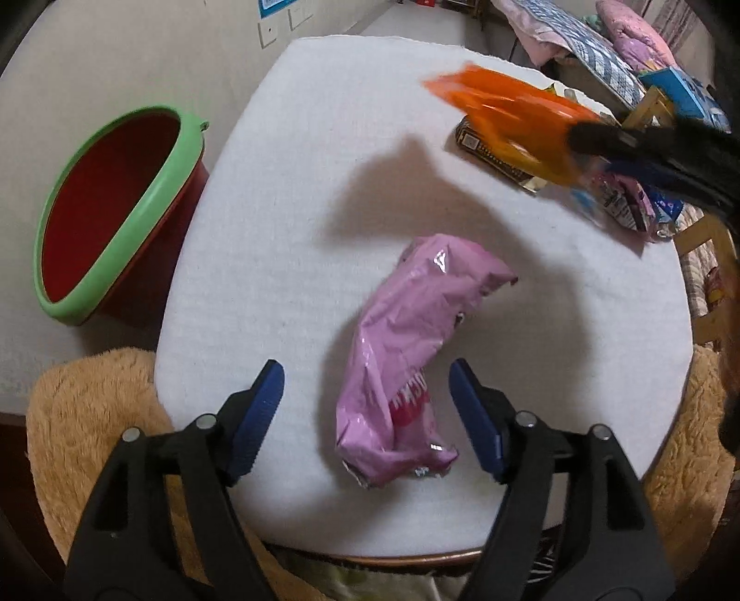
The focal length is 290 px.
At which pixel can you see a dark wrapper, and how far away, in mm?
(483, 151), 198 mm

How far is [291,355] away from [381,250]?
0.274 ft

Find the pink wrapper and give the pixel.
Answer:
(407, 352)

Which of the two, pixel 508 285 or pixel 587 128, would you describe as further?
pixel 508 285

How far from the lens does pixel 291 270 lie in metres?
0.17

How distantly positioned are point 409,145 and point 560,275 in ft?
0.51

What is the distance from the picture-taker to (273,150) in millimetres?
201

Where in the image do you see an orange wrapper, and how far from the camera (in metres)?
(504, 116), 0.112 metres

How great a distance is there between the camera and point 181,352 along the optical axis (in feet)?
0.49

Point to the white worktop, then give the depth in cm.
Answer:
(287, 241), 17.6 cm

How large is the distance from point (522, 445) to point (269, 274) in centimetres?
15.8

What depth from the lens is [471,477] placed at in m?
0.14

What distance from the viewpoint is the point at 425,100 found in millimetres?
229

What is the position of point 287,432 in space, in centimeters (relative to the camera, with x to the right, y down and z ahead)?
(-4.5, 7.9, 14.1)

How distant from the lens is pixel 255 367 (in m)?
0.15

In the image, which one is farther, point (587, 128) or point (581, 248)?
point (581, 248)

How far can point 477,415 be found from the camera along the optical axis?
0.08 meters

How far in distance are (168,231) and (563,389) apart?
0.30 m

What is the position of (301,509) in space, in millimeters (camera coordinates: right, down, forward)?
(-39, 126, 126)

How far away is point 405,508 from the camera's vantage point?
12.8cm
